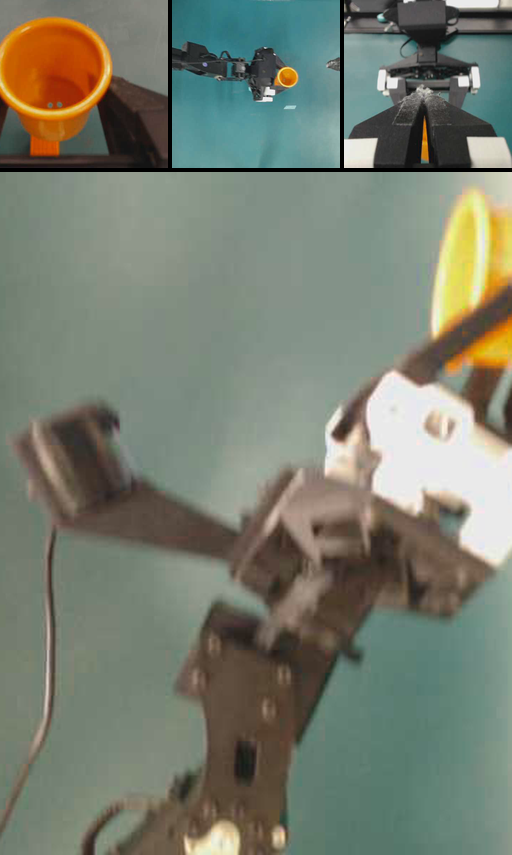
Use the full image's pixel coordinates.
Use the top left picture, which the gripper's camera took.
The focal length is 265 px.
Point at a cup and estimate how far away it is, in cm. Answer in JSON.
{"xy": [52, 72], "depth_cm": 15.8}
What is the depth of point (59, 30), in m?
0.136
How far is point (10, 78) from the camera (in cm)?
13.5
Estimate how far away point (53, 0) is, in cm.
31.3
